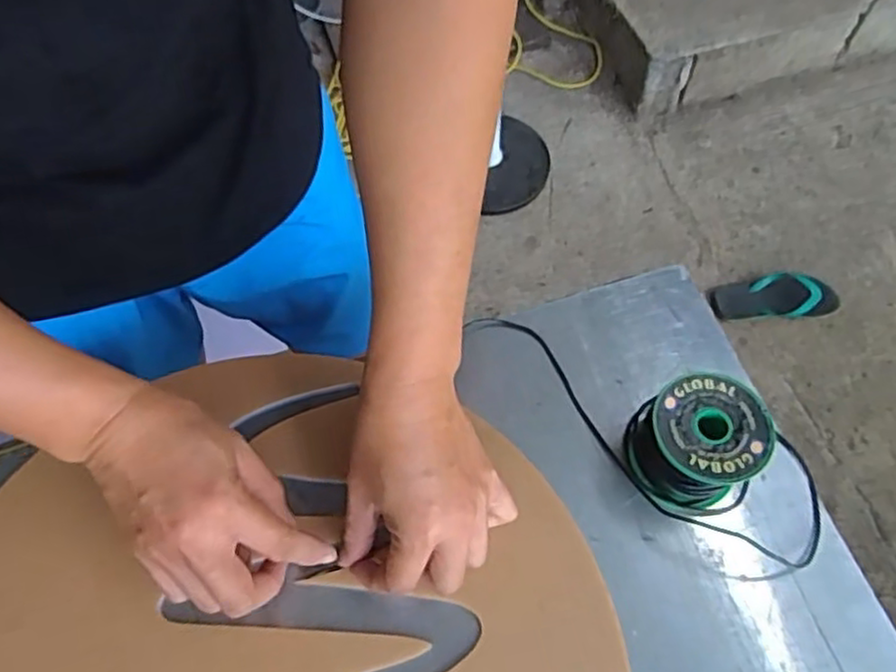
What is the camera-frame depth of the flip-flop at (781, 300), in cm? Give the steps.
Opposite edges: (706, 299), (836, 294)
Physical span parallel to the image plane ~ 25.4 cm
Span in the image = sqrt((836 - 706)**2 + (299 - 294)**2) = 130 px
Focal length ~ 700 px
Distance from the camera = focal length * physical span / span in the image = 700 * 25.4 / 130 = 136.8 cm
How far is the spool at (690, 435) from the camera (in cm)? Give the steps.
Opposite edges: (622, 444), (777, 444)
Physical span parallel to the image plane ~ 10.0 cm
Span in the image = 777 - 622 = 155 px
Distance from the camera = focal length * physical span / span in the image = 700 * 10.0 / 155 = 45.2 cm
